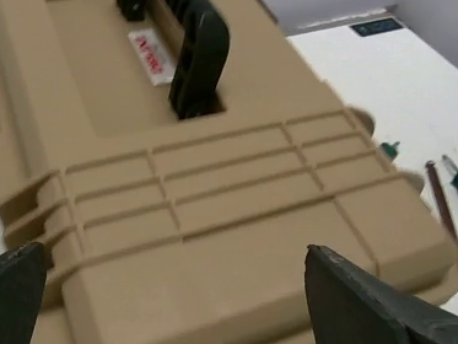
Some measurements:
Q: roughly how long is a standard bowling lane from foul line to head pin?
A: about 60 feet
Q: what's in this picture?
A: a close-up from a gripper camera of a big tan plastic case with a ridged end and a black handle, sitting on a white surface with a few small items off to the right.
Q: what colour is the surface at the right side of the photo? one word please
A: white
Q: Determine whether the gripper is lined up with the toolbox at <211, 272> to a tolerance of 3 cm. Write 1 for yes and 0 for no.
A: 0
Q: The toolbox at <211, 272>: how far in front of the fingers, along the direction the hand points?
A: About 3.5 cm.
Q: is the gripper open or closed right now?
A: it's open
